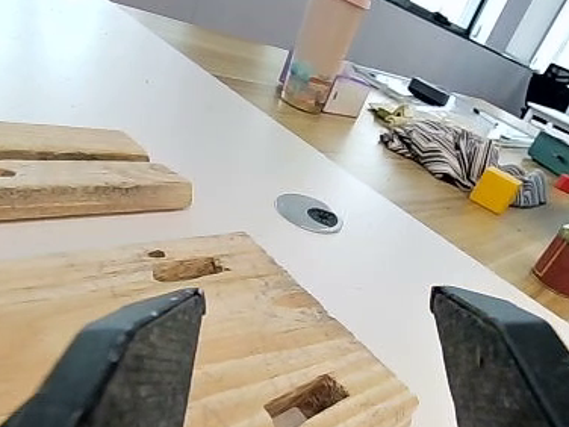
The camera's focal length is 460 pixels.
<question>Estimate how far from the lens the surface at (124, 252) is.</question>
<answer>Looks like 21.1 cm.</answer>
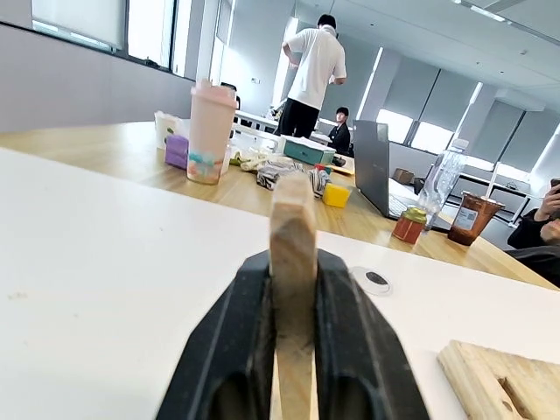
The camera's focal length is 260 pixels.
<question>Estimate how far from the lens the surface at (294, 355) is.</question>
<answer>Looks like 8.3 cm.</answer>
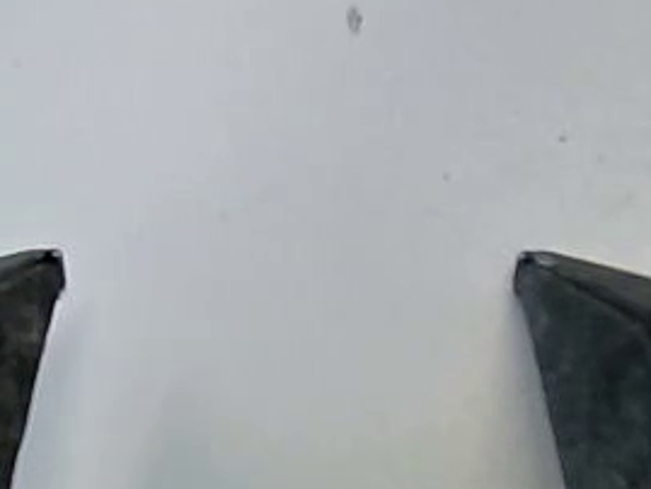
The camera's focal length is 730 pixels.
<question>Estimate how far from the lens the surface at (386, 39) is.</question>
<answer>Looks like 13.4 cm.</answer>
